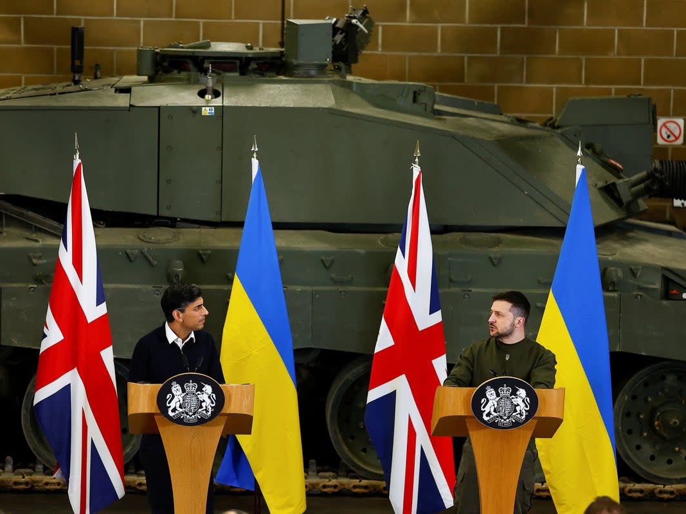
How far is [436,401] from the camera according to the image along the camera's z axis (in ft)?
37.8

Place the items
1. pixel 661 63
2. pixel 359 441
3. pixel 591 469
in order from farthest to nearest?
pixel 661 63 > pixel 359 441 > pixel 591 469

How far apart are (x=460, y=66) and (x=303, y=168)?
9.21 metres

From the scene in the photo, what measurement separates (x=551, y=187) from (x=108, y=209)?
3.22m

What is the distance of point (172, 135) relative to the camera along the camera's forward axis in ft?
57.9

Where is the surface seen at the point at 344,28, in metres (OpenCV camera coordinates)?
(0.01, -1.84, 19.80)

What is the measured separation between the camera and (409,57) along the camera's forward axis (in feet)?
87.4

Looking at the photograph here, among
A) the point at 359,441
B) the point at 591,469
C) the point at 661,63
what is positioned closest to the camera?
the point at 591,469

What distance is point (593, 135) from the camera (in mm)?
20840

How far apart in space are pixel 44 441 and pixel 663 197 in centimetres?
592

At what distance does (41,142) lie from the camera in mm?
17582

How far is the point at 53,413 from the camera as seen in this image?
15366mm

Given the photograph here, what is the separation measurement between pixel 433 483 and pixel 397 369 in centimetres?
79

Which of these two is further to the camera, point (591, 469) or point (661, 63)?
point (661, 63)

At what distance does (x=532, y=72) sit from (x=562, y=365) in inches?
469

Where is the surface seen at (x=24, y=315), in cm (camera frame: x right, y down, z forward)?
(-219, 40, 1693)

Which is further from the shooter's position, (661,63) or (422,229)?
(661,63)

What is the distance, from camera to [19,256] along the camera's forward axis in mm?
16973

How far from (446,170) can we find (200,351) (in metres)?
5.16

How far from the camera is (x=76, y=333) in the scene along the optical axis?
50.6ft

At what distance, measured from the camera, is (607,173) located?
760 inches

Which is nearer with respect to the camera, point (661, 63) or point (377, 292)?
point (377, 292)

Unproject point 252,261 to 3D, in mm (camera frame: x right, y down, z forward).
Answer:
(-582, 27, 15896)
